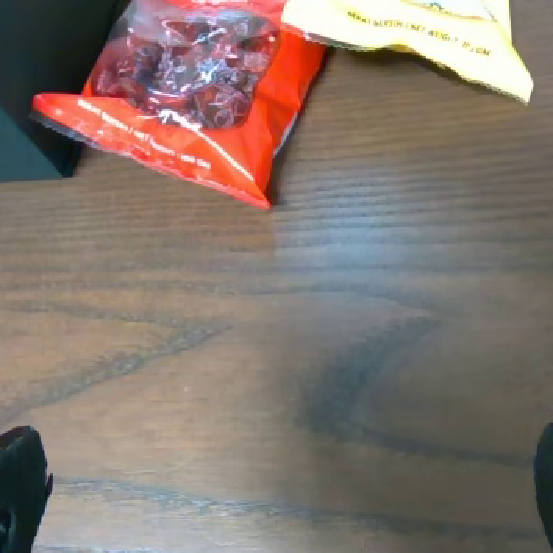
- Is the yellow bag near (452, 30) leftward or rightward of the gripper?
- Right
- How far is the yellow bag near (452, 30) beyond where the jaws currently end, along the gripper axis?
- 6.4 inches
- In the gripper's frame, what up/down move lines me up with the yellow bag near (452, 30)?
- Up by 3.1 inches
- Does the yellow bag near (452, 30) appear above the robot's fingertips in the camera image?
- Yes
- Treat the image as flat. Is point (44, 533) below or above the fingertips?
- Below
